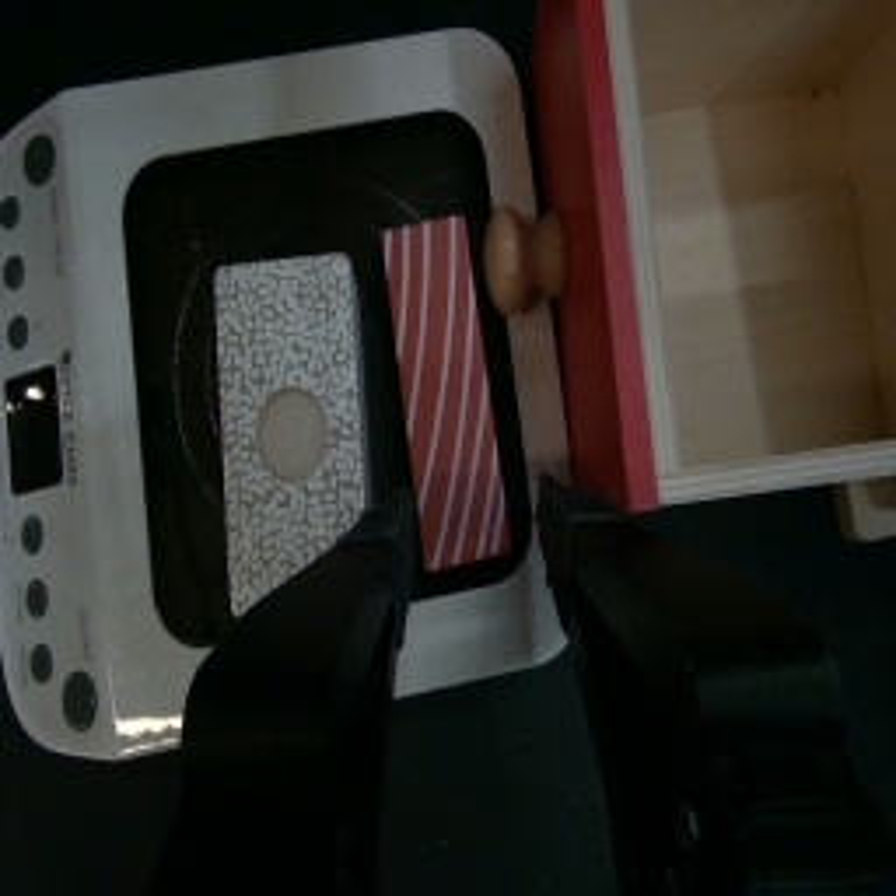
Input: Would someone who claims the red-sided open wooden box located at (x=736, y=264) lies left of the image centre be mistaken?
Output: Yes
Input: To slide the red-sided open wooden box located at (x=736, y=264) to the horizontal centre of the photo, which way should it move, left or right?
Output: Left
